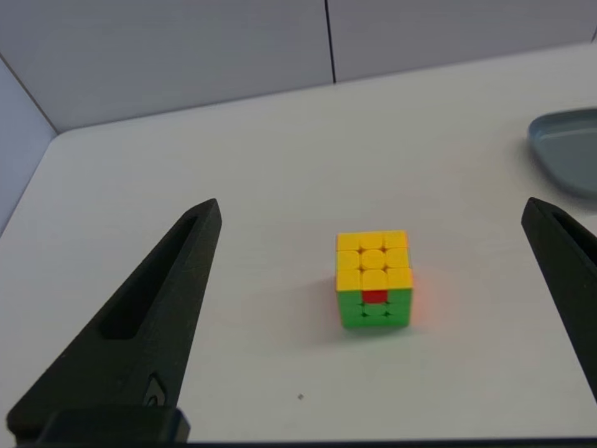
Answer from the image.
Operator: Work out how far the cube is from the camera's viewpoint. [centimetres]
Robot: 30.8
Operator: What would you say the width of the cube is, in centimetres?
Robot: 5.5
